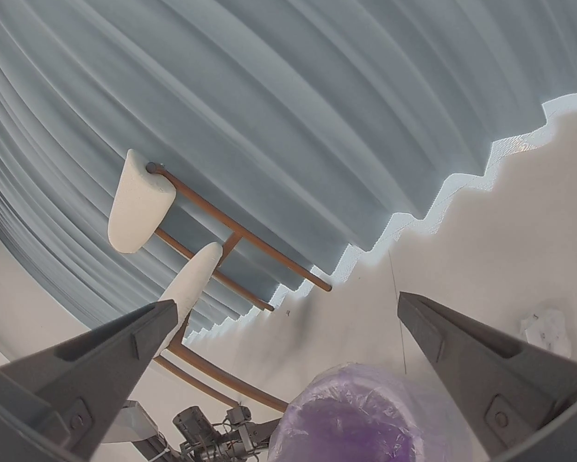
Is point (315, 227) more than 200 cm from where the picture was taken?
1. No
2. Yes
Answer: 1.
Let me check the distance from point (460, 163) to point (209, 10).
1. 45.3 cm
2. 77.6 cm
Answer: 2.
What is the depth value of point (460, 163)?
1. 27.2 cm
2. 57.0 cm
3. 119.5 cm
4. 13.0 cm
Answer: 2.
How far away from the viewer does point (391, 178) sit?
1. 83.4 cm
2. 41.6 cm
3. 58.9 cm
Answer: 3.
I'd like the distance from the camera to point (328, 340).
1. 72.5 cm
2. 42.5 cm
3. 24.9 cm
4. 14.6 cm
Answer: 1.
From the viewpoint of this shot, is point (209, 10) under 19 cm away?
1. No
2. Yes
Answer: 1.
